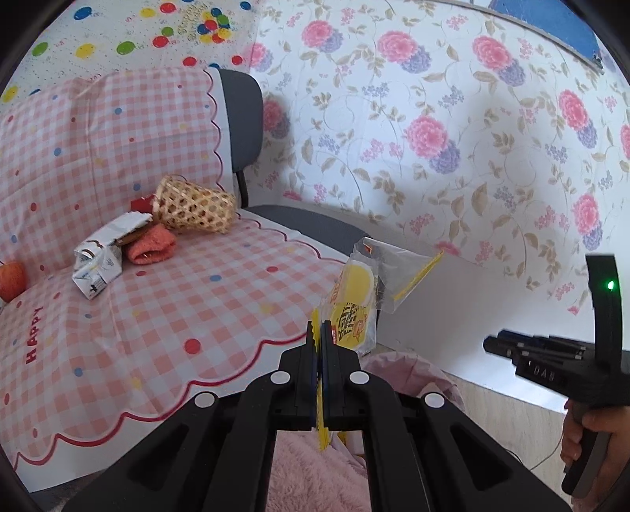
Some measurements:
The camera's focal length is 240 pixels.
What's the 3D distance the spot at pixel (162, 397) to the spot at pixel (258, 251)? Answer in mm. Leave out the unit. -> 236
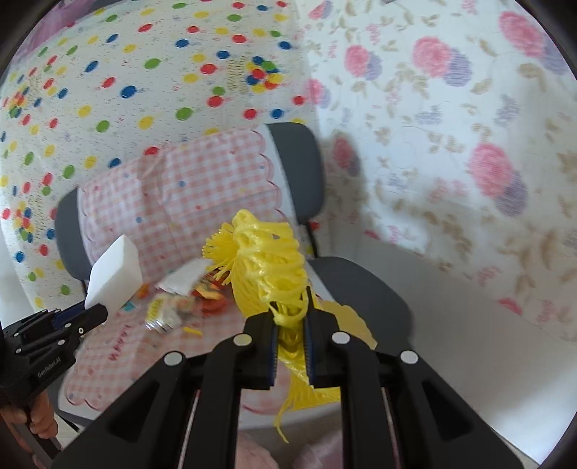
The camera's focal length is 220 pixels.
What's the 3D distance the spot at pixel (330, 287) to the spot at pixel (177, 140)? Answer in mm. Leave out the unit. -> 604
